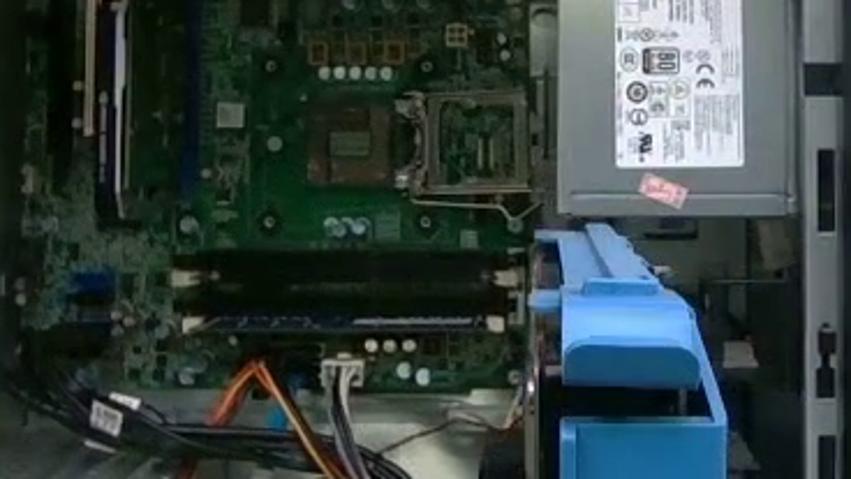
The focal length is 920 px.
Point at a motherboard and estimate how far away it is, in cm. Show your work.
Pixel: (283, 126)
Edges: (26, 126), (535, 143)
Size in the image = sqrt((535 - 26)^2 + (143 - 126)^2) = 509 px
Physical size: about 24.5 cm
Depth = focal length * physical size / size in the image = 920 * 24.5 / 509 = 44.3 cm
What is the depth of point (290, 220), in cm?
43.9
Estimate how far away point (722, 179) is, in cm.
30.4
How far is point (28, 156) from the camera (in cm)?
43.6
